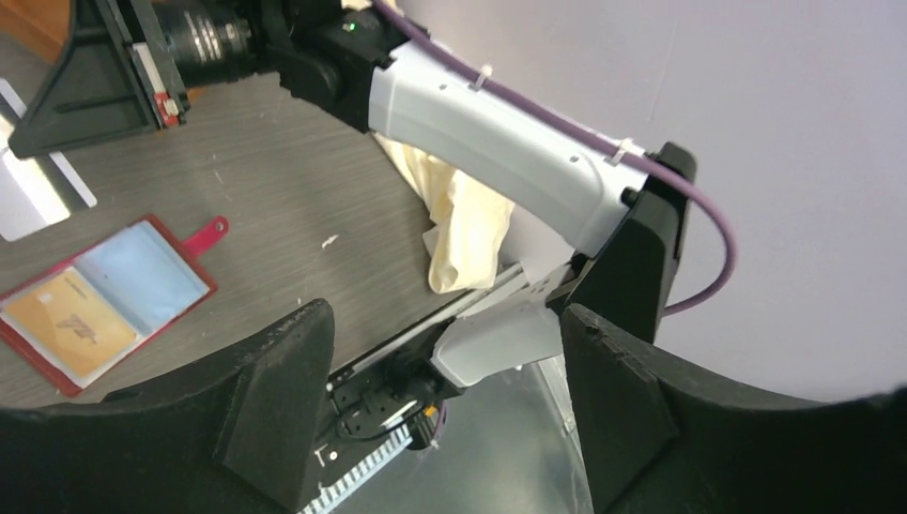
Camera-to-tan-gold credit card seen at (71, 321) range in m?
0.412m.
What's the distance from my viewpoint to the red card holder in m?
0.493m.
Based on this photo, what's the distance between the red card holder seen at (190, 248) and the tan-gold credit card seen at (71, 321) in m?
0.123m.
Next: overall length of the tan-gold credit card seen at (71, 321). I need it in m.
0.088m.
